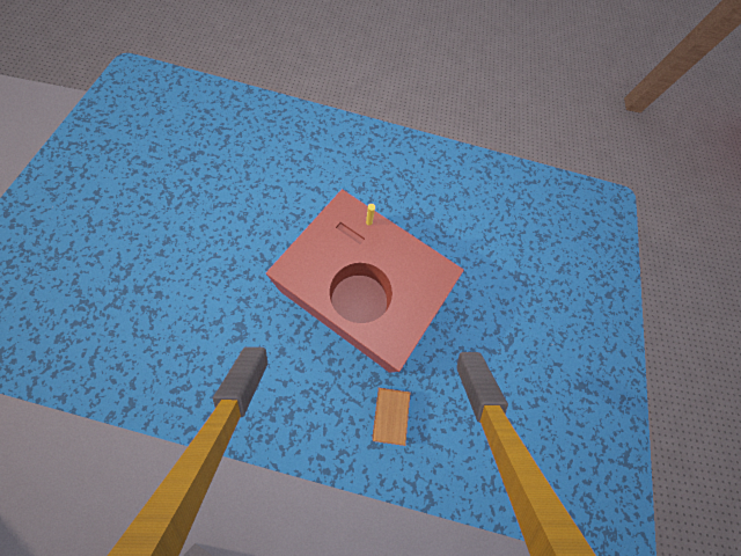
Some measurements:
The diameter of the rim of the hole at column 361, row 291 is 52 millimeters.
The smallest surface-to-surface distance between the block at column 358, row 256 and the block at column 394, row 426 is 14 millimeters.
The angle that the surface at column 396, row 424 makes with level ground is 0 degrees.
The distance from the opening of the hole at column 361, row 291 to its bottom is 33 millimeters.
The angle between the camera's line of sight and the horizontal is 71 degrees.
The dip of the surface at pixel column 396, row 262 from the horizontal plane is 0 degrees.
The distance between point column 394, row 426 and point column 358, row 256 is 147 millimeters.
